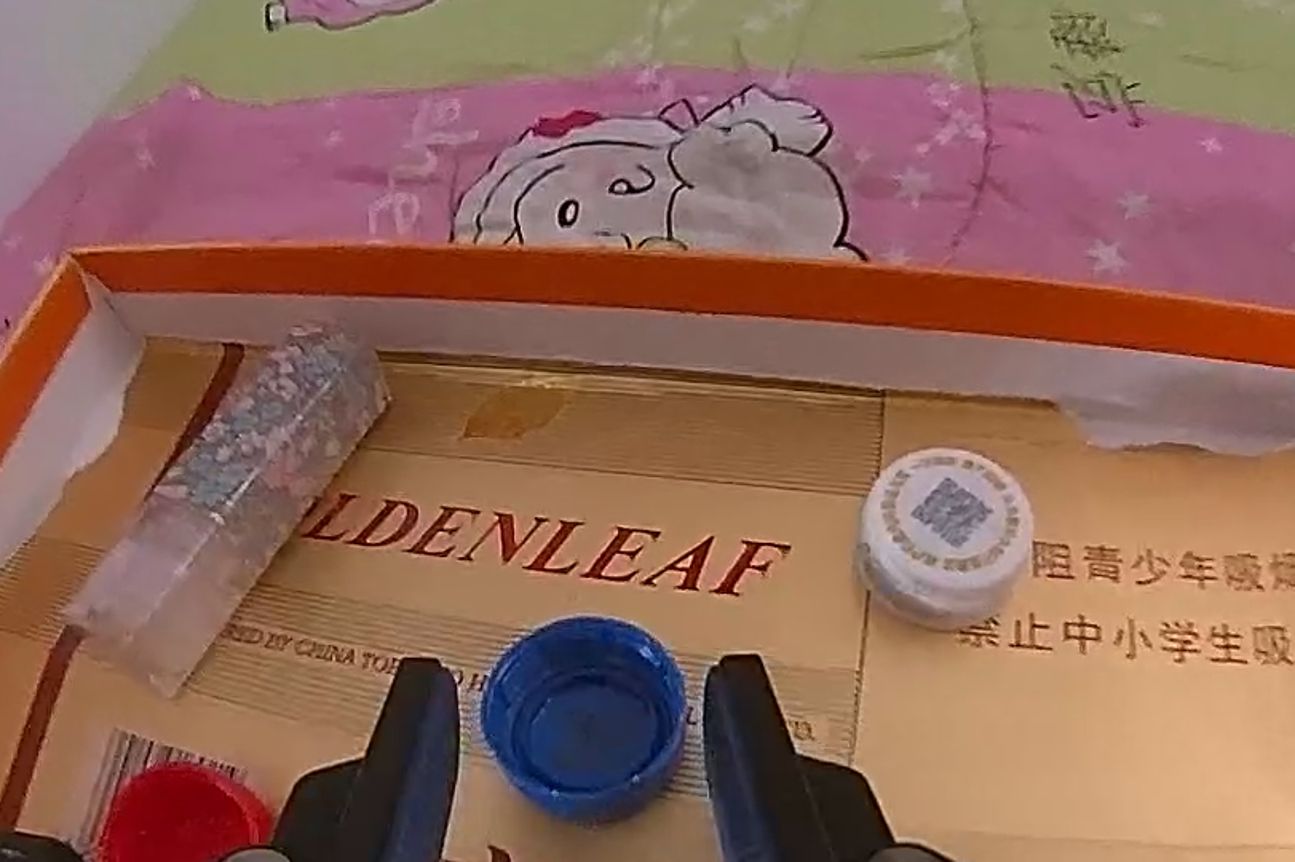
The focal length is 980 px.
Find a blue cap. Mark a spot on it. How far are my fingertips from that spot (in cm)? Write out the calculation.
Where the fingertips would meet: at (597, 702), depth: about 12.9 cm
Blue cap: at (585, 703), depth: about 15.0 cm
Ahead = object depth - fingertip depth = 15.0 - 12.9 = 2.1 cm
Right of the fingertips: about -0.2 cm
Down from the fingertips: about 0.6 cm
Straight-line distance = sqrt(ahead^2 + right^2 + down^2) = sqrt(2.1^2 + (-0.2)^2 + 0.6^2) = 2.2 cm
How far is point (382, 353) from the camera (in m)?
0.212
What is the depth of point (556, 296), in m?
0.187
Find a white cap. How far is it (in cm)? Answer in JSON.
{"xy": [949, 524], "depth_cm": 15.2}
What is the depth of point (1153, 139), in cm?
22.3
